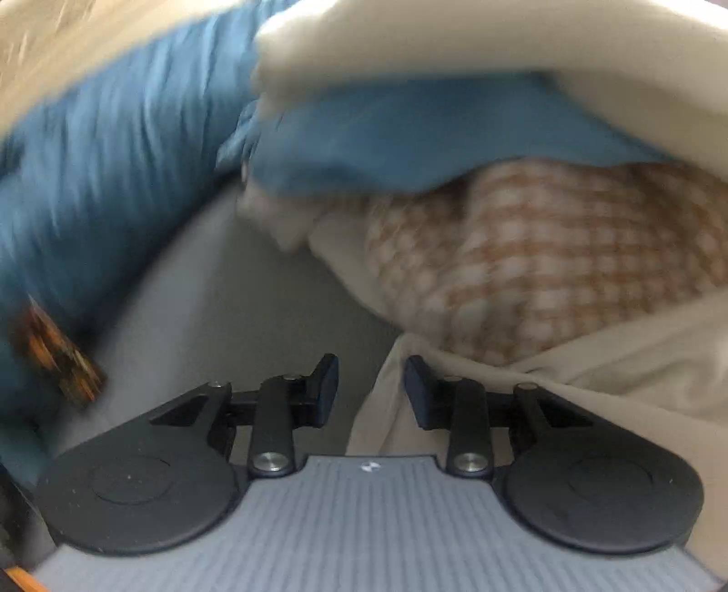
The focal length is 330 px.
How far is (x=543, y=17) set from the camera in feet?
0.237

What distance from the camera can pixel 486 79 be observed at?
0.111 metres

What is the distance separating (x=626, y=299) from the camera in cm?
10.6

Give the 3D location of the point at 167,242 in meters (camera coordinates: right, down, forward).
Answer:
(-0.279, -0.058, 0.408)

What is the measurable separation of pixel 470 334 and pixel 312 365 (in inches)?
4.58

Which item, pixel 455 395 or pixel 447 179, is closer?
pixel 455 395

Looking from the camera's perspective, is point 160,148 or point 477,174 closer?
point 477,174

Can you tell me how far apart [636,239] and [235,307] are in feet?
0.963

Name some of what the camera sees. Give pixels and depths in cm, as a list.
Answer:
- white garment (637, 378): 9.6 cm

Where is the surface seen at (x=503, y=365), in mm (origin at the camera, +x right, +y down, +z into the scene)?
(53, 32, 124)

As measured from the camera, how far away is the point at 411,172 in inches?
5.59

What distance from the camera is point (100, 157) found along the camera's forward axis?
31.9cm

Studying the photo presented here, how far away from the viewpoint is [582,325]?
0.358 ft

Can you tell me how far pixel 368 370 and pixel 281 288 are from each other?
11.6cm

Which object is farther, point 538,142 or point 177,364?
point 177,364

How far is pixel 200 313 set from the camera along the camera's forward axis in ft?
1.012

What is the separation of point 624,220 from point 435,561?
138mm

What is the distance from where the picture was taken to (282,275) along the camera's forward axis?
0.919 ft
